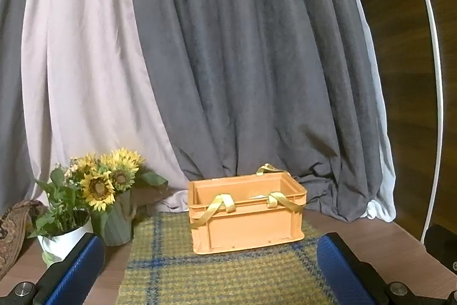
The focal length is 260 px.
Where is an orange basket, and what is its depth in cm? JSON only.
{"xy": [252, 211], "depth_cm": 59.9}
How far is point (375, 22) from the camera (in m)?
0.592
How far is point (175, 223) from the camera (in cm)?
76.8
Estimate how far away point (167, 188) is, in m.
0.890
